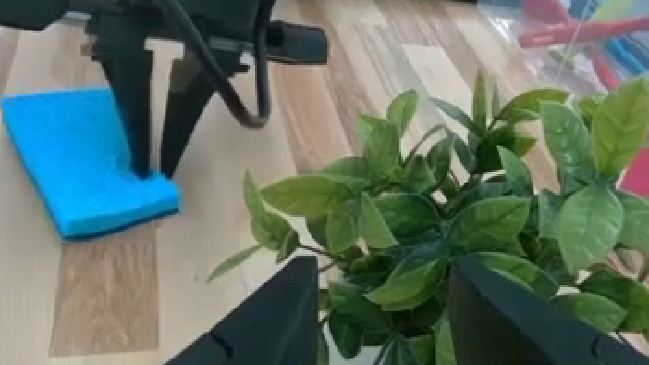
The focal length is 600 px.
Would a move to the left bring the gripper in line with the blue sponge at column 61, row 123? yes
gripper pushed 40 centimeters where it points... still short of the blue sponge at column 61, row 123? no
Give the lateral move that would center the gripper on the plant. 1.3 centimeters right, approximately.
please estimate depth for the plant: It's roughly 18.5 centimeters from the lens.
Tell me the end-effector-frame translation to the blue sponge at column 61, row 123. Shift 16.9 centimeters left, 4.0 centimeters down and 24.8 centimeters forward.
